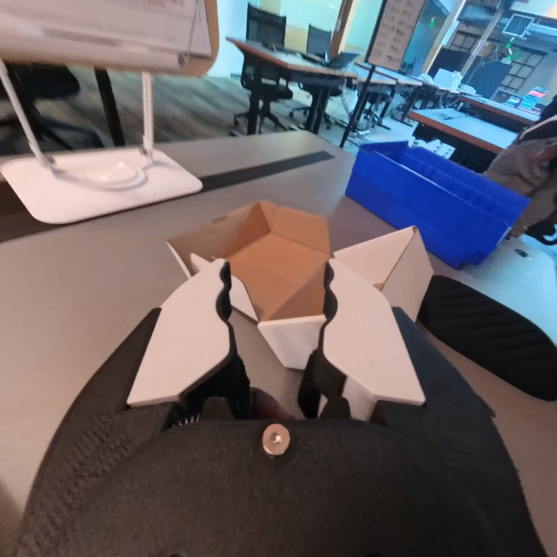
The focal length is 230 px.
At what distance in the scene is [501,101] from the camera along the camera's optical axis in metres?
4.626

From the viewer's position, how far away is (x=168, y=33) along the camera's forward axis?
283 mm

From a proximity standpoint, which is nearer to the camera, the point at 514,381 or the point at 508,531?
the point at 508,531

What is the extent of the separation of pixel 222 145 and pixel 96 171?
0.289 metres

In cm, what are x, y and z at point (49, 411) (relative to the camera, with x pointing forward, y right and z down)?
(16.5, -16.2, 9.4)

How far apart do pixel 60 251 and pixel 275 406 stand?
0.920 ft

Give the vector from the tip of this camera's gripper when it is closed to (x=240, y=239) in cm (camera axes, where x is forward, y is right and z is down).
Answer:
(17.5, -5.1, -4.3)

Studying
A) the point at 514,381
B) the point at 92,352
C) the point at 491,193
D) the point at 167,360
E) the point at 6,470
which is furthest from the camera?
the point at 491,193

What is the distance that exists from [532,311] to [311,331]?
444mm

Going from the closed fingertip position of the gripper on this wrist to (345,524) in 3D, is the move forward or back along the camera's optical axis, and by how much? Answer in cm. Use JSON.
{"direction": "back", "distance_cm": 10.5}

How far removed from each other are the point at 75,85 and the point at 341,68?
7.583 ft

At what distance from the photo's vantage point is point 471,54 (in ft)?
15.521

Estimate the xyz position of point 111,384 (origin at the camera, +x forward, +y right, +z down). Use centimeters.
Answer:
(6.4, -4.6, 2.9)

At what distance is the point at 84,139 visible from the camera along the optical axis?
5.977ft

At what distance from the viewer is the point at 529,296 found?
410mm

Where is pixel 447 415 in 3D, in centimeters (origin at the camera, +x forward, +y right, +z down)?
(5.7, 4.1, 3.3)

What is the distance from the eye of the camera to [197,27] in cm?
30.2

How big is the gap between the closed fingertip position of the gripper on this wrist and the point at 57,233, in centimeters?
29.0

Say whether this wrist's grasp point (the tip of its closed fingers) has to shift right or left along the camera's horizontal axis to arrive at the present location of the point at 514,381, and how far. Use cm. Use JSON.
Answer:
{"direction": "right", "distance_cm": 27.2}

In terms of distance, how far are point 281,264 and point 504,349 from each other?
0.288 metres

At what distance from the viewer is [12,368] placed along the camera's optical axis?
17.7cm

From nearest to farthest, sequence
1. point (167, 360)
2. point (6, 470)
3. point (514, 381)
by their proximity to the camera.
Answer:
point (167, 360) → point (6, 470) → point (514, 381)

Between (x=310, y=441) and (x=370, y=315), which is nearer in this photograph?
(x=310, y=441)

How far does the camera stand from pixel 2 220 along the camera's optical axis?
0.266m

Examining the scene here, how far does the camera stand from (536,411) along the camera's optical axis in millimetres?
256

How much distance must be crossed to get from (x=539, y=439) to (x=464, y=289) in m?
0.183
